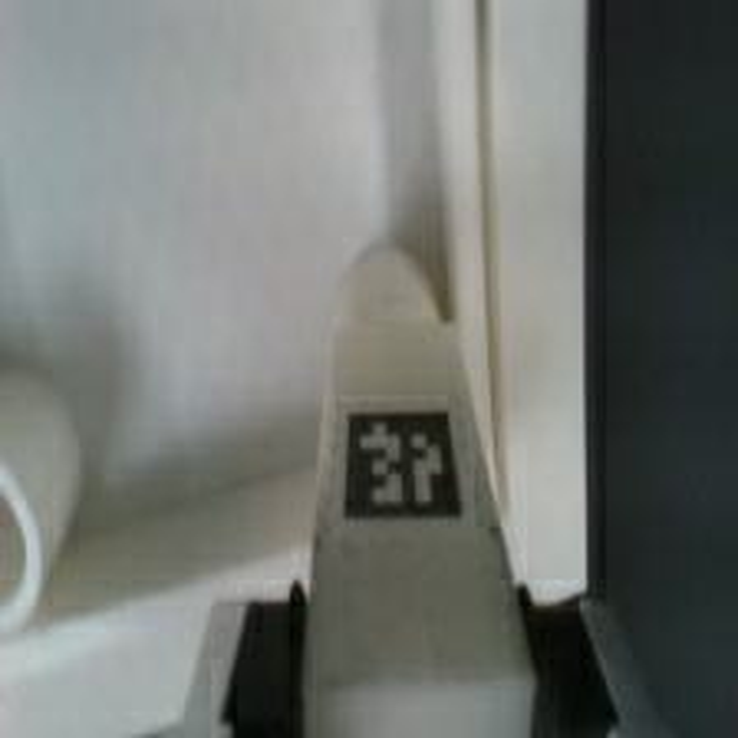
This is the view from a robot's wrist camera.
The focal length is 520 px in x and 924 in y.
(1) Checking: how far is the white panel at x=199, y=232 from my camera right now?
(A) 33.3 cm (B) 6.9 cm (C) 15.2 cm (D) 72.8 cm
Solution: C
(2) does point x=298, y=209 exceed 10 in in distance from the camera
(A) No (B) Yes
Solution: A
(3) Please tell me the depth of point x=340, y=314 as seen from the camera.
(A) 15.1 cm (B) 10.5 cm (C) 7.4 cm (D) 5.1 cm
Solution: A
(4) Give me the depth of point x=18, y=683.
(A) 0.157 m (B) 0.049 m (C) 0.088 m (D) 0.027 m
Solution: A
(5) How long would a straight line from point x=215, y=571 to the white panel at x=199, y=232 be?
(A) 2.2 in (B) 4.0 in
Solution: A
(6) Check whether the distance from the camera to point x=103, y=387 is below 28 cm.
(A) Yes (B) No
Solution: A
